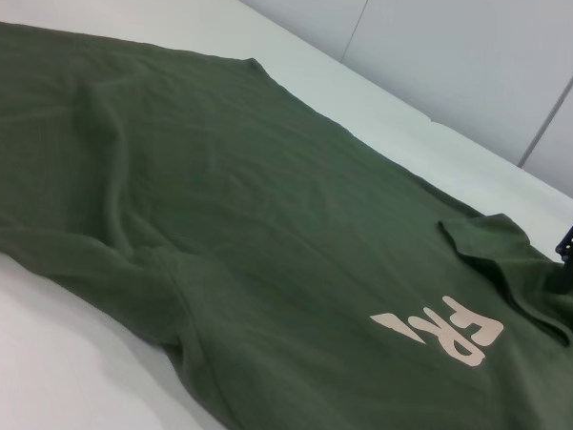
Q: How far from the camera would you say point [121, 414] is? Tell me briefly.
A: 24.0 centimeters, roughly.
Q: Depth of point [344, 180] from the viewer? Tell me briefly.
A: Looks like 56.4 centimeters.
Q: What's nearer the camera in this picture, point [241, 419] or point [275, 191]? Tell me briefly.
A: Looks like point [241, 419].
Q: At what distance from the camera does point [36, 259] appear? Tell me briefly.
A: About 28.7 centimeters.
